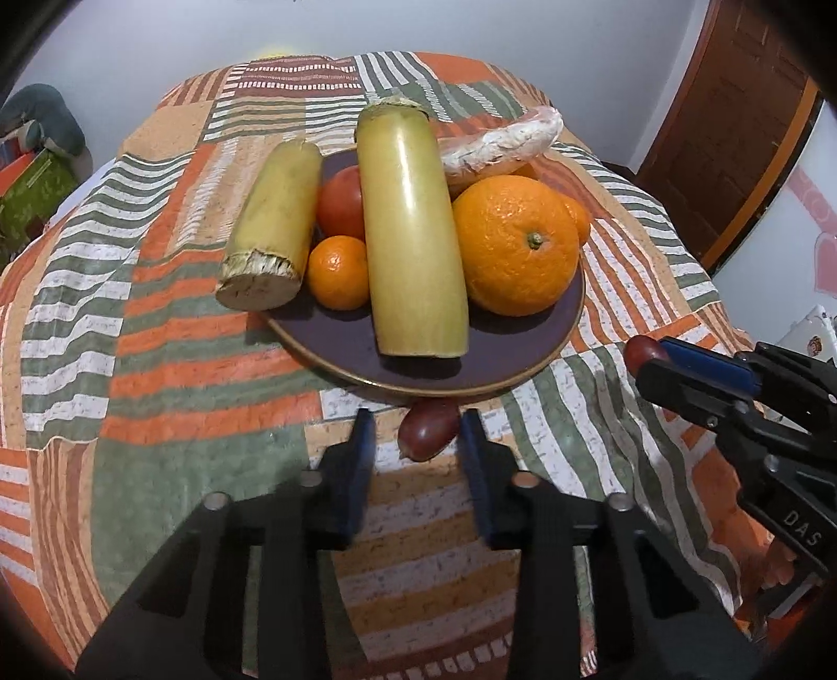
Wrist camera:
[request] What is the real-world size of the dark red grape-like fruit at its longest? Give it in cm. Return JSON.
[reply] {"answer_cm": 3.0}
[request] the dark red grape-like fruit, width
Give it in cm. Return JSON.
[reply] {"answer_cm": 2.0}
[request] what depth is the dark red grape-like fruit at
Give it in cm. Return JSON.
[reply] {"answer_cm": 11.9}
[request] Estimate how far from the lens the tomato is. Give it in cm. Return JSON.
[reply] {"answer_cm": 14.4}
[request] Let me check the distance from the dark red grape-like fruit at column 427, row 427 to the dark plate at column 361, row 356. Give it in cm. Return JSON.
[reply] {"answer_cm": 4.2}
